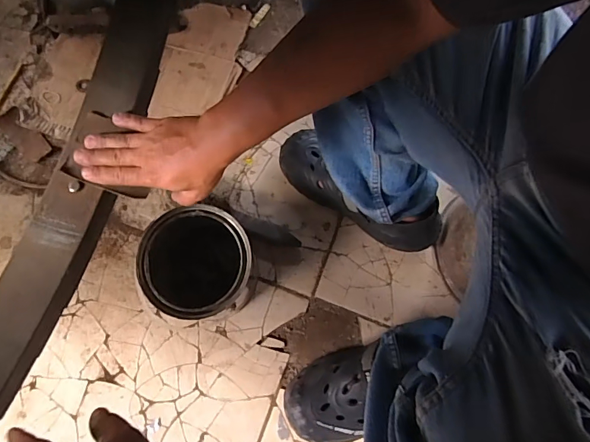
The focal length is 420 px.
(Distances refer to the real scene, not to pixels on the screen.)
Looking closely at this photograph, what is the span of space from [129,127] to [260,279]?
1.075 feet

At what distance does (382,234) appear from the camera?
66.7cm

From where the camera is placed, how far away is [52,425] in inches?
24.45

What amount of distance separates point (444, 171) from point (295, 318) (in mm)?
330

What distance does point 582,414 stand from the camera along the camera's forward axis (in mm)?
253

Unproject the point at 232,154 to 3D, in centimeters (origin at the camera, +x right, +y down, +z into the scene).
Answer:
(-6.2, -6.5, 40.6)

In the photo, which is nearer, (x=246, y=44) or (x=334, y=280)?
(x=334, y=280)

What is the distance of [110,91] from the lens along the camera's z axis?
47.7 cm

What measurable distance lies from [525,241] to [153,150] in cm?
36.5

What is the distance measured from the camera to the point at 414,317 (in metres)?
0.677

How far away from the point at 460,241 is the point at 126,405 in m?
0.562

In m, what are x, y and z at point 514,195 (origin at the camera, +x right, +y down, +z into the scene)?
(0.206, -0.024, 0.411)

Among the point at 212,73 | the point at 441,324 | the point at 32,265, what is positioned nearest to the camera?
the point at 32,265

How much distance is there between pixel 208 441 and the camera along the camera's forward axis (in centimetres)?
63.0

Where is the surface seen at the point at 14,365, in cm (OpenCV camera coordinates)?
(-26.4, 13.6, 37.5)

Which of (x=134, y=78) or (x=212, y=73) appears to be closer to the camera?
(x=134, y=78)

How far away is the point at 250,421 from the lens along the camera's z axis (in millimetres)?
636

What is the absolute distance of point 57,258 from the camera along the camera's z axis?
42.2 centimetres

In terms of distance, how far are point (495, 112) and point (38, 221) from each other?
1.574 ft

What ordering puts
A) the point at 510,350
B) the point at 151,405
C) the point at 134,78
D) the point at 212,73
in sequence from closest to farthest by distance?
the point at 510,350 → the point at 134,78 → the point at 151,405 → the point at 212,73

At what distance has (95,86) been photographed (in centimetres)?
47.0

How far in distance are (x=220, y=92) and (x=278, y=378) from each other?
0.508 m

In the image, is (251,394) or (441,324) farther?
(251,394)
